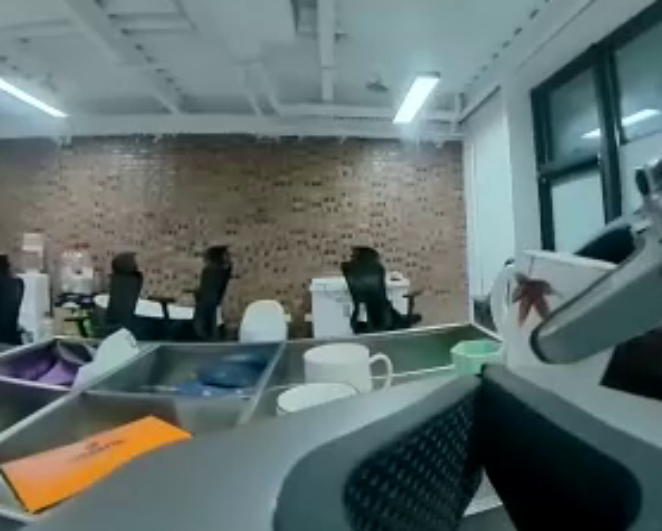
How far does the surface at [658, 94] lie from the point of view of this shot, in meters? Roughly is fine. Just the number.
1.31

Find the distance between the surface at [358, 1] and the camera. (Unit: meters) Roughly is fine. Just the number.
2.12

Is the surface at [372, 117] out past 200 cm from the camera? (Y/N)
Y

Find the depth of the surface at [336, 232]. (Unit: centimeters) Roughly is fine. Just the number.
401

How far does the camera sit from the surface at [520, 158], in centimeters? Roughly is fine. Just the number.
271

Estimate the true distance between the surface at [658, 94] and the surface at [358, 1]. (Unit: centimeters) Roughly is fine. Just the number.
210

